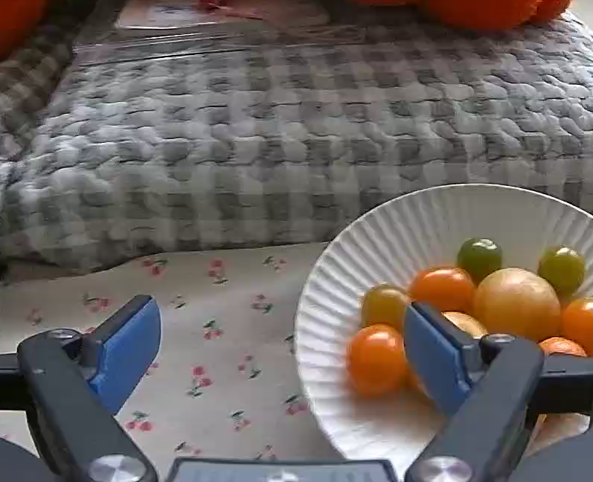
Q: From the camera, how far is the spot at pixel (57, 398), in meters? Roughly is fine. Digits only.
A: 0.08
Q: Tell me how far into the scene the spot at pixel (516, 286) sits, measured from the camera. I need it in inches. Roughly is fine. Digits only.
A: 11
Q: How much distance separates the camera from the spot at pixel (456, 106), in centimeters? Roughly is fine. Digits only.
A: 37
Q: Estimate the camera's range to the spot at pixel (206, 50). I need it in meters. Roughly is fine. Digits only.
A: 0.42
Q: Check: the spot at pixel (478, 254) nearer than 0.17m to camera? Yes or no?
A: No
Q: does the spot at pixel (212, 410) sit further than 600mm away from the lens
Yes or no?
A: No
